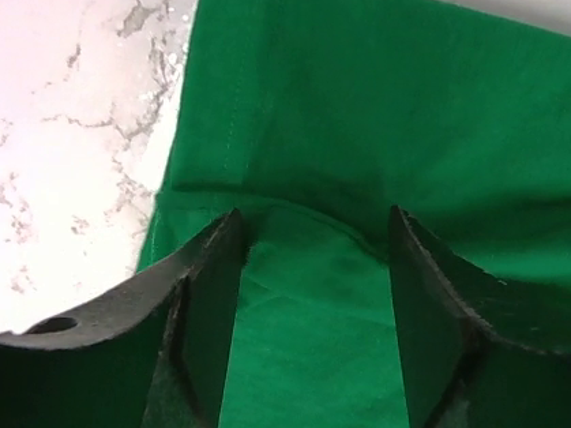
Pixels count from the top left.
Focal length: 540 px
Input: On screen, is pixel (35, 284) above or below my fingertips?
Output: In the frame, pixel (35, 284) is below the fingertips.
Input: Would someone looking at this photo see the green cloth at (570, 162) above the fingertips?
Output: Yes.
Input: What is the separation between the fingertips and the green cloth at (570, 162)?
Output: Something like 0.076 metres.
